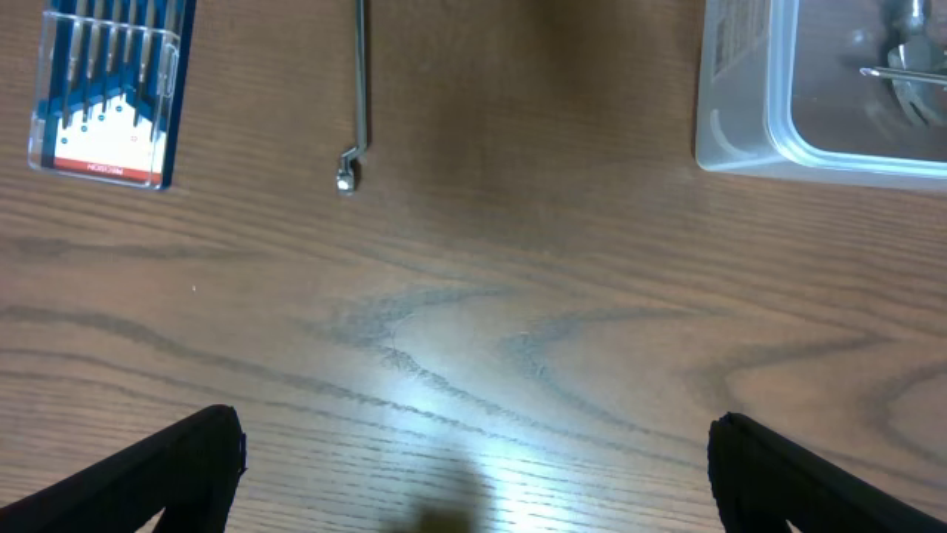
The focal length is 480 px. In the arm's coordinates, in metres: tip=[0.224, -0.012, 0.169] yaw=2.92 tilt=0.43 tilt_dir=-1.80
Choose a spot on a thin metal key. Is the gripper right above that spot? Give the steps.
Thin metal key: at (346, 182)
Going straight down, the gripper lands at: (474, 318)
Gap right in the image ≈ -0.073 m
Gap up in the image ≈ 0.077 m
Image right, in the arm's axes = (cos(yaw), sin(yaw)) = (cos(2.92), sin(2.92)) = (-0.976, 0.220)
Image up, in the arm's axes = (-sin(yaw), cos(yaw)) = (-0.220, -0.976)
Move = gap right × image right + gap up × image up = -0.073 × (-0.976, 0.220) + 0.077 × (-0.220, -0.976) = (0.054, -0.091) m
Target = tip + move = (0.224, -0.012) + (0.054, -0.091) = (0.278, -0.103) m
Distance to move = √(0.054² + (-0.091)²) = 0.106 m
Lined up (within 0.02 m)? 0.106 ≥ 0.02, so no
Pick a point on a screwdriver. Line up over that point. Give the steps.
Screwdriver: at (77, 28)
Going straight down, the gripper lands at: (474, 318)
Gap right in the image ≈ -0.223 m
Gap up in the image ≈ 0.161 m
Image right, in the arm's axes = (cos(yaw), sin(yaw)) = (cos(2.92), sin(2.92)) = (-0.976, 0.220)
Image up, in the arm's axes = (-sin(yaw), cos(yaw)) = (-0.220, -0.976)
Move = gap right × image right + gap up × image up = -0.223 × (-0.976, 0.220) + 0.161 × (-0.220, -0.976) = (0.182, -0.206) m
Target = tip + move = (0.224, -0.012) + (0.182, -0.206) = (0.406, -0.218) m
Distance to move = √(0.182² + (-0.206)²) = 0.275 m
Lined up before the move (within 0.02 m)? 0.275 ≥ 0.02, so no
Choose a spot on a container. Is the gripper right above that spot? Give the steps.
Container: at (810, 49)
Going straight down, the gripper lands at: (474, 318)
Gap right in the image ≈ 0.187 m
Gap up in the image ≈ 0.154 m
Image right, in the arm's axes = (cos(yaw), sin(yaw)) = (cos(2.92), sin(2.92)) = (-0.976, 0.220)
Image up, in the arm's axes = (-sin(yaw), cos(yaw)) = (-0.220, -0.976)
Move = gap right × image right + gap up × image up = 0.187 × (-0.976, 0.220) + 0.154 × (-0.220, -0.976) = (-0.216, -0.109) m
Target = tip + move = (0.224, -0.012) + (-0.216, -0.109) = (0.008, -0.121) m
Distance to move = √((-0.216)² + (-0.109)²) = 0.242 m
Lined up (within 0.02 m)? 0.242 ≥ 0.02, so no
